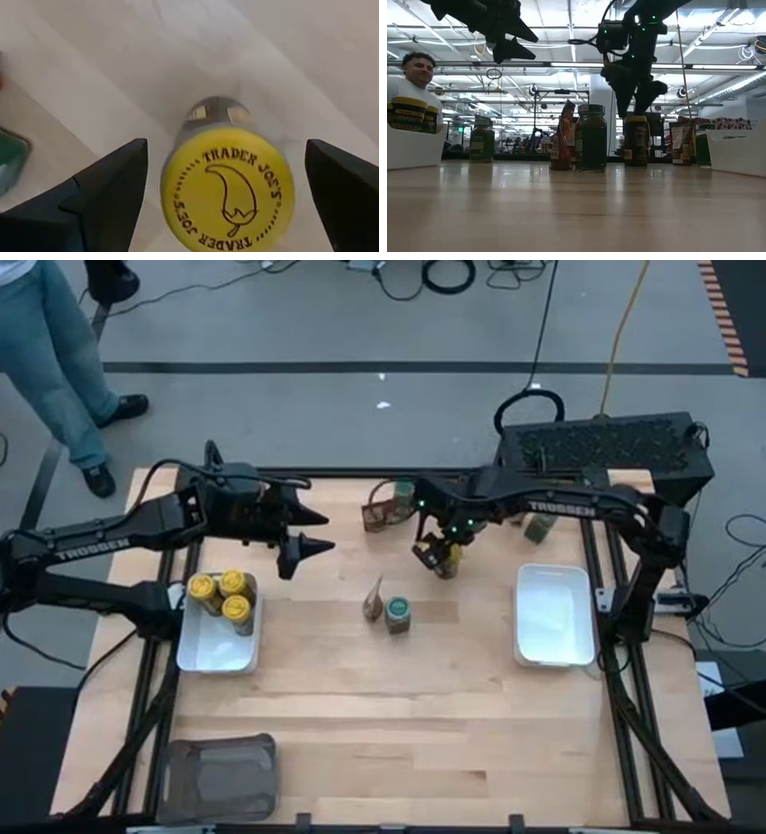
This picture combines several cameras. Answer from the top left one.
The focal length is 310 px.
Operator: What translation, sideways and vertical only, points the jaws at the yellow-lidded spice jar at x=227, y=192, in cm?
Robot: left 0.0 centimeters / down 1.3 centimeters
